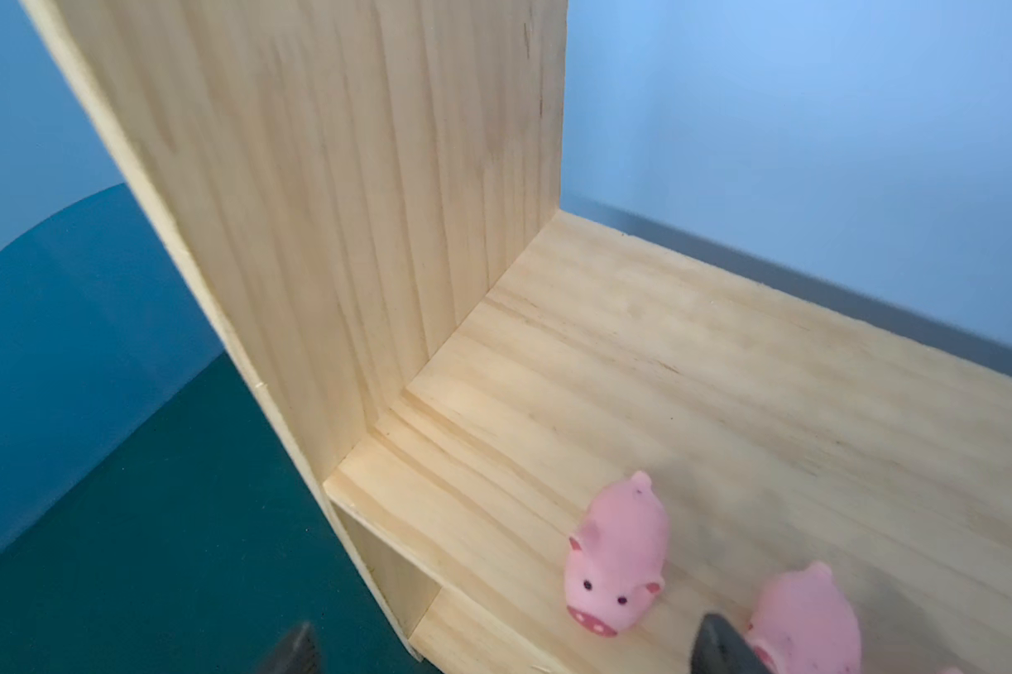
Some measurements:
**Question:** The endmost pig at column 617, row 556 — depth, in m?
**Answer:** 0.181 m.

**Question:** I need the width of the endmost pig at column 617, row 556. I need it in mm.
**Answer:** 32 mm.

